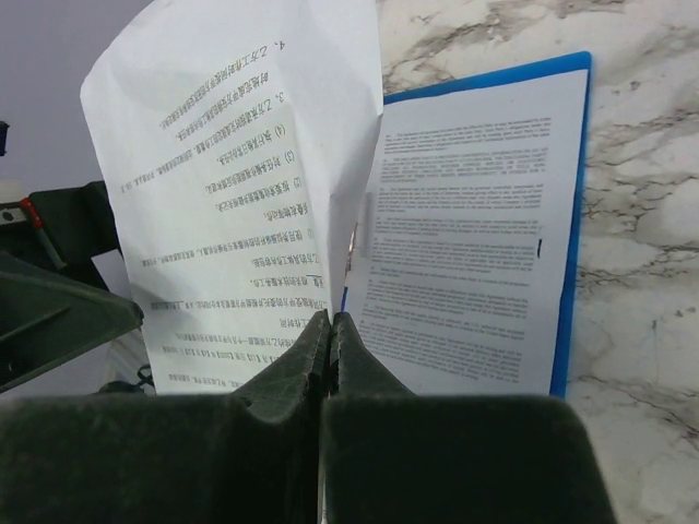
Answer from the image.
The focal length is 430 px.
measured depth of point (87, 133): 65.9 cm
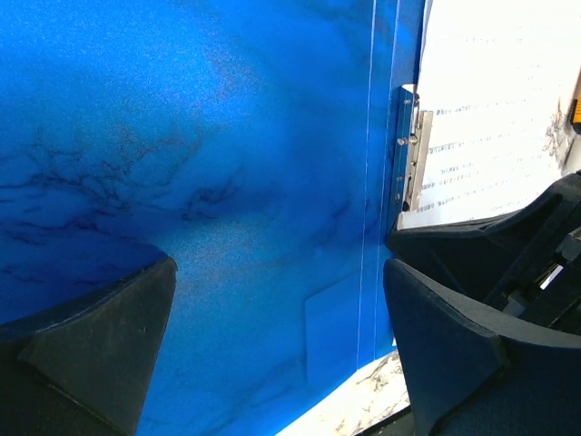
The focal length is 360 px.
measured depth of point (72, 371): 8.0 cm
